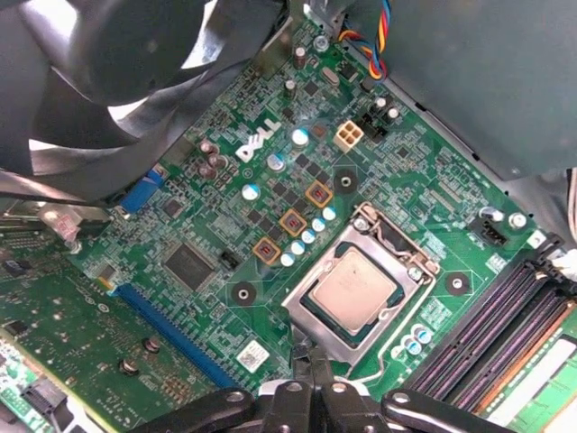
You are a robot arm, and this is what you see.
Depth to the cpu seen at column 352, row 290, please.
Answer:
17.2 cm.
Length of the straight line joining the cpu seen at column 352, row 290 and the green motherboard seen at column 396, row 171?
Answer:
6.4 cm.
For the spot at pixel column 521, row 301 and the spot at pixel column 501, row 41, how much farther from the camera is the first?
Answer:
5.2 cm.
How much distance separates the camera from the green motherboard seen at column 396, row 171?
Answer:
18.0 cm.
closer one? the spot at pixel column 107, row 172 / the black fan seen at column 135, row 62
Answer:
The black fan seen at column 135, row 62.
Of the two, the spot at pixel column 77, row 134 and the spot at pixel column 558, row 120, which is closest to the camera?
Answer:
The spot at pixel column 77, row 134.
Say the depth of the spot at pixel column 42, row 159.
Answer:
9.7 cm.
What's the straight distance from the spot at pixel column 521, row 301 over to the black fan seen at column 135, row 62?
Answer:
19.0 cm.
